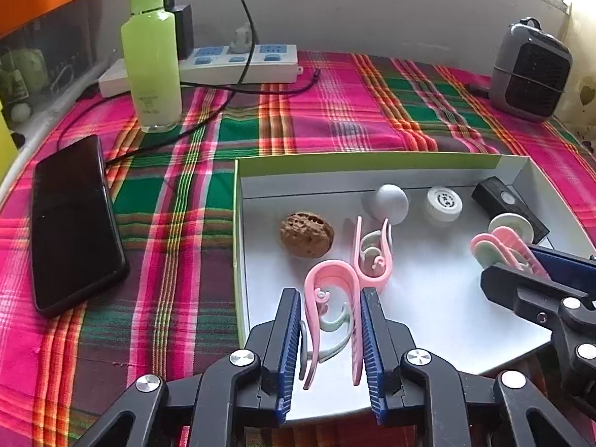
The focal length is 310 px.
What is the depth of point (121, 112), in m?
0.276
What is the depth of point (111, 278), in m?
0.148
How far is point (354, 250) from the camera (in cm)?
18.2
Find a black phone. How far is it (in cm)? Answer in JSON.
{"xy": [71, 224], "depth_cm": 16.2}
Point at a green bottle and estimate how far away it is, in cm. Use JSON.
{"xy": [151, 50], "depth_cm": 19.7}
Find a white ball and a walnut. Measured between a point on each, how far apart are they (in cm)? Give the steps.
White ball: pixel (390, 203), depth ≈ 19.1 cm
Walnut: pixel (306, 235), depth ≈ 16.4 cm
Offset in the image plane ≈ 5.3 cm
Depth offset = 19.1 - 16.4 = 2.7 cm
Distance = √(offset in the image plane² + depth offset²) = √(5.3² + 2.7²) = 5.9 cm
